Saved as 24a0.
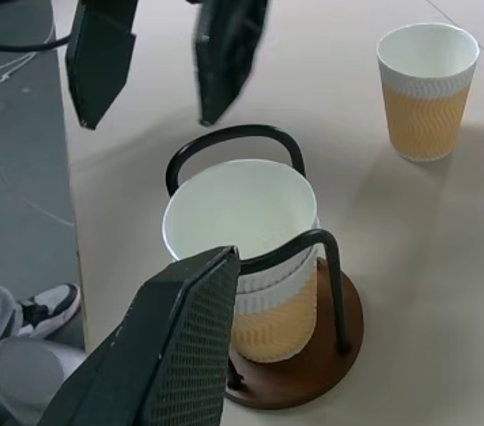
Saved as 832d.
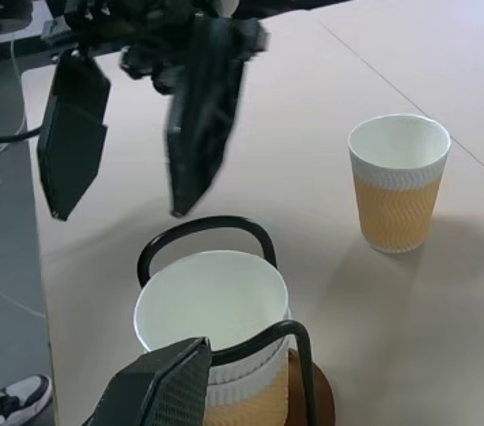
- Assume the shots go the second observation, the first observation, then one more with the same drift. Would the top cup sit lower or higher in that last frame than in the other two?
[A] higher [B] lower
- A
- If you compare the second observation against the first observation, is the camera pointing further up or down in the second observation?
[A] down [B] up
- B
